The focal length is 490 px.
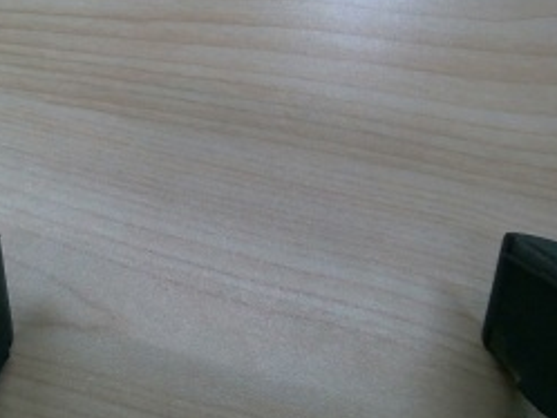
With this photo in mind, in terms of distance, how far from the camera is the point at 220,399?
8.9cm

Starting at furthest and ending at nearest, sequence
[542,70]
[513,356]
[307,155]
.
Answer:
1. [542,70]
2. [307,155]
3. [513,356]

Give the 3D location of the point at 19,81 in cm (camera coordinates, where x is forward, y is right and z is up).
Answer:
(11.7, -6.6, 3.3)

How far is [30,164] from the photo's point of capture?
0.351ft

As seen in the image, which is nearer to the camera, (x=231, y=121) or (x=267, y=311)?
(x=267, y=311)

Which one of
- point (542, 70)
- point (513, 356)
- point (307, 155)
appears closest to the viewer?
point (513, 356)

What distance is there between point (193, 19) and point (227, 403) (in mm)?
101

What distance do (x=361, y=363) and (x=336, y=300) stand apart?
0.013 m

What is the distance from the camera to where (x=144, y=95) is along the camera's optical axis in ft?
0.394

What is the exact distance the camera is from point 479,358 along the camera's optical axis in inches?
3.94

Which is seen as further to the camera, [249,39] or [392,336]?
[249,39]

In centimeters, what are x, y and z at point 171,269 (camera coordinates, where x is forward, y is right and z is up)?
(10.0, -2.3, -1.3)

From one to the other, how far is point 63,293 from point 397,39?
108mm

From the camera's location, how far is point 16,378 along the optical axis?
86 millimetres

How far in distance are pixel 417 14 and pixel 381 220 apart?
0.221 feet

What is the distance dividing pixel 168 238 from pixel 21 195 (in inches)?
1.40

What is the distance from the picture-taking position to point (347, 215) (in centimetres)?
11.1

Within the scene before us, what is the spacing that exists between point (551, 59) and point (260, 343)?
110mm

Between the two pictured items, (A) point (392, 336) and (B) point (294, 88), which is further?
(B) point (294, 88)

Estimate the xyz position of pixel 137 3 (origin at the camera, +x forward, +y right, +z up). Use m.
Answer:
(0.135, -0.040, 0.058)

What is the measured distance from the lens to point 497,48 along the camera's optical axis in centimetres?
14.1

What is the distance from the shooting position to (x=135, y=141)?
11.3 centimetres

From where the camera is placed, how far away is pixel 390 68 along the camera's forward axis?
13.4cm
